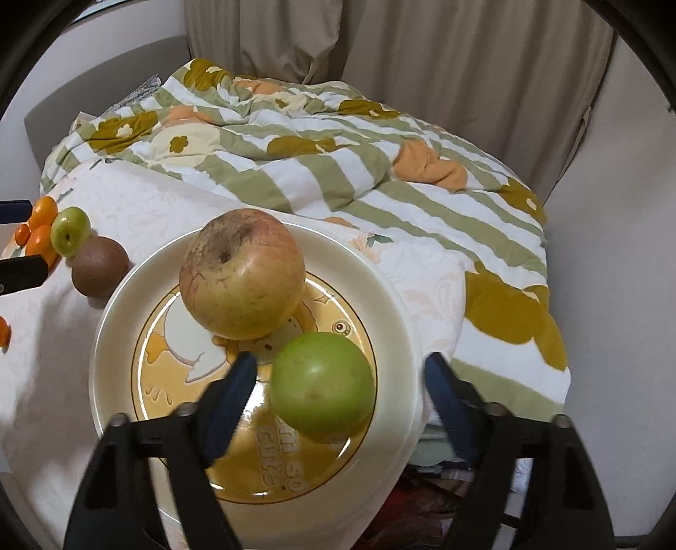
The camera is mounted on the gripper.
[request] Compute the depth difference, the plate seen at (x=393, y=305) minus the large apple seen at (x=242, y=274). Roughly is fine. Say it as you would aloud.
[reply] Four centimetres
[request] Looking at this photo, what's the depth of the green fruit seen at (x=323, y=383)? Roughly is fine. Say it as you would aloud.
[reply] Ten centimetres
[request] What distance separates the point at (x=165, y=257) from the camera? Roughly is fine. Say it as you would aloud.
[reply] Fifteen centimetres
[request] Camera-to-point at (x=213, y=437) range? Roughly is fine. Say it as you would aloud.
[reply] Six centimetres
[request] Depth reading at the point at (x=300, y=459)? Roughly is fine. Say it as you would aloud.
[reply] Twelve centimetres
[request] Estimate the camera's range to the point at (x=385, y=331). Roughly is fine. Say it as you would aloud.
[reply] Fifteen centimetres
[request] In this image, which is closer: the point at (x=255, y=226) or the point at (x=524, y=204)?
[reply] The point at (x=255, y=226)
